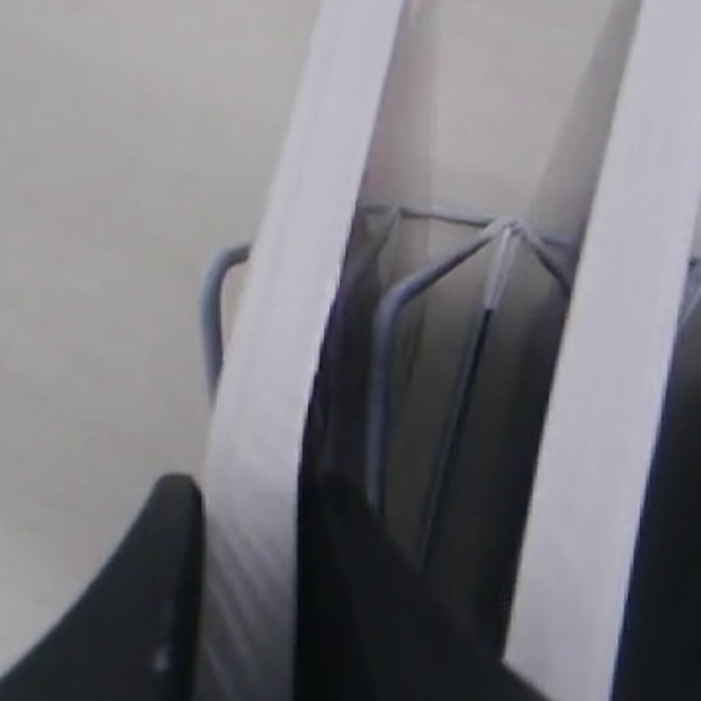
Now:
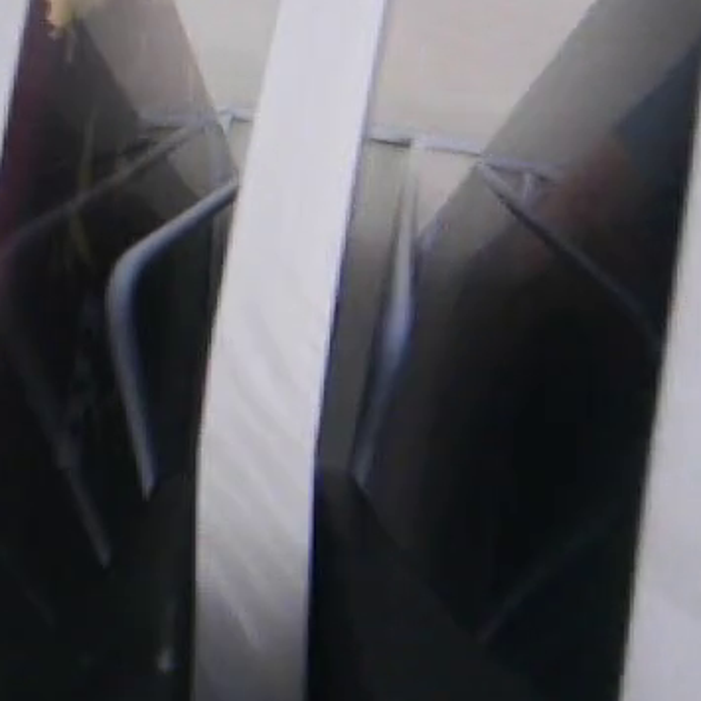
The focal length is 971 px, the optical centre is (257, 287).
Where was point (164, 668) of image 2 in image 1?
on the gripper
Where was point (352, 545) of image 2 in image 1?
on the gripper
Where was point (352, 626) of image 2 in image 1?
on the gripper
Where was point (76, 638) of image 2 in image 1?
on the gripper
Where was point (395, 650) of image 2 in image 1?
on the gripper
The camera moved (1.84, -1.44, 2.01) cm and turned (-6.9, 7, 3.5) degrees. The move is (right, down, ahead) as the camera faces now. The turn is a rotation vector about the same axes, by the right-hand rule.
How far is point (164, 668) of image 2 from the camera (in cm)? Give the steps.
Match in image 1: it moves with the camera, so can't triangulate
Estimated depth ≈ 7.6 cm
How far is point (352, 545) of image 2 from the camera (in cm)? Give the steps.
Match in image 1: it moves with the camera, so can't triangulate
Estimated depth ≈ 9.7 cm
